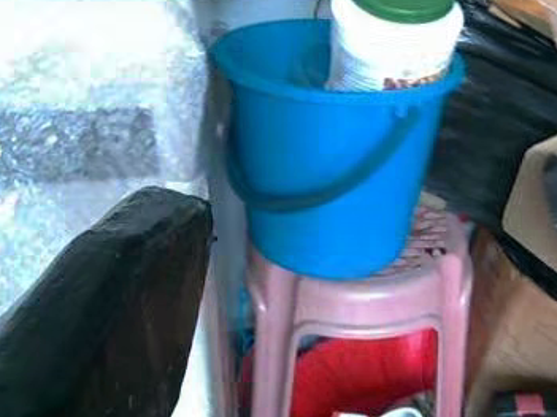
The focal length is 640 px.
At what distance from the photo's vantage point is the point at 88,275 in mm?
74

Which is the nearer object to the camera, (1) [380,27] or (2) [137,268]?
(2) [137,268]

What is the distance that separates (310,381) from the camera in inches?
35.54

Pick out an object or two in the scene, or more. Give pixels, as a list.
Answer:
- blue bucket [314, 140]

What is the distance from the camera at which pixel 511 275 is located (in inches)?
34.96

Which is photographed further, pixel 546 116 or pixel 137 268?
pixel 546 116

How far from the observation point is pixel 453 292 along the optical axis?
2.595 ft

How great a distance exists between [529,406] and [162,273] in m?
0.857

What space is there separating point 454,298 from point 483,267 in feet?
0.617

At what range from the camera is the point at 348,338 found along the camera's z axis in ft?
2.645

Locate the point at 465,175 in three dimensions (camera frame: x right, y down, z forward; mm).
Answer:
(260, -46, 871)

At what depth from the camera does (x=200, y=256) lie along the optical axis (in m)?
0.102

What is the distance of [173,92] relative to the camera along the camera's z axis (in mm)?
415

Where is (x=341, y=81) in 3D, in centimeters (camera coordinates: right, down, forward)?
(6.6, -13.2, 66.6)

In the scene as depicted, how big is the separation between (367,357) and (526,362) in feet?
0.741

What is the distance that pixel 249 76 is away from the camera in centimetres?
65.8

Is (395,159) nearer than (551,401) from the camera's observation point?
Yes

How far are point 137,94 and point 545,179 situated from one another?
529 millimetres
